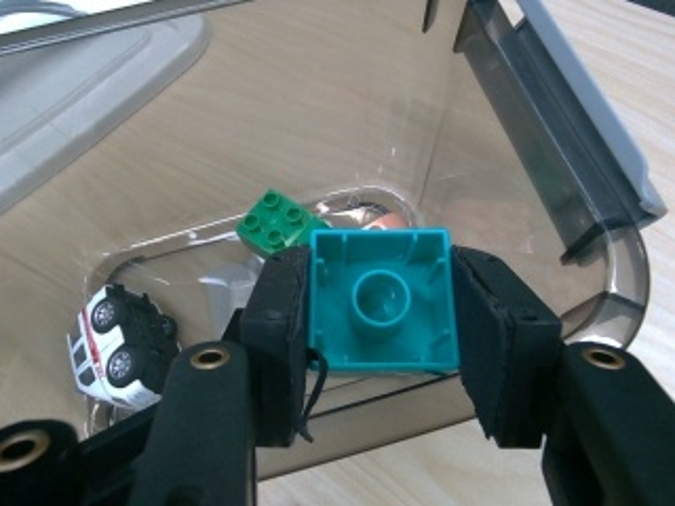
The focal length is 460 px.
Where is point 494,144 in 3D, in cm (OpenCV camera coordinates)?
(5.8, -4.0, 16.8)

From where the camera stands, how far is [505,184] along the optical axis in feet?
0.545

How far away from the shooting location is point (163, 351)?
0.713ft

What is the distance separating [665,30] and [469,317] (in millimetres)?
362

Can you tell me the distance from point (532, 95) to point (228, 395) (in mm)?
130

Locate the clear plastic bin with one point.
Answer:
(549,178)

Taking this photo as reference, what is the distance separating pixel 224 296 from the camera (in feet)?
0.832

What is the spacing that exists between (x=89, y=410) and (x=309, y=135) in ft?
0.600

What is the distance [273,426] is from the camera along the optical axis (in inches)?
3.00

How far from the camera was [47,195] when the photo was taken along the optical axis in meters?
0.222

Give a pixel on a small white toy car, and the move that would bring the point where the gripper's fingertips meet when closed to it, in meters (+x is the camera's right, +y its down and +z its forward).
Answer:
[119, 344], offset (-0.105, 0.031, 0.086)

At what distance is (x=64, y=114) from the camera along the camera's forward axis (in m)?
0.193

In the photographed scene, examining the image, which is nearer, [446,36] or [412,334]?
[412,334]

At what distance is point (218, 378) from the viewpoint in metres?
0.065

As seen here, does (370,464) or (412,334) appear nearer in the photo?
(412,334)

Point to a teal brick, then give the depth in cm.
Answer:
(382,300), 10.4 cm

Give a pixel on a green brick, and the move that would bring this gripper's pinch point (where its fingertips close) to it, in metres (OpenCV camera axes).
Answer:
(277, 222), offset (-0.042, -0.025, 0.136)

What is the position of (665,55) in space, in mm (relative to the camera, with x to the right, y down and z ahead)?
(229, -138, 316)

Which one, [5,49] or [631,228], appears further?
[5,49]

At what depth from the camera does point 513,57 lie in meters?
0.150

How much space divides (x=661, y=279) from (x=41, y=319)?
345 mm
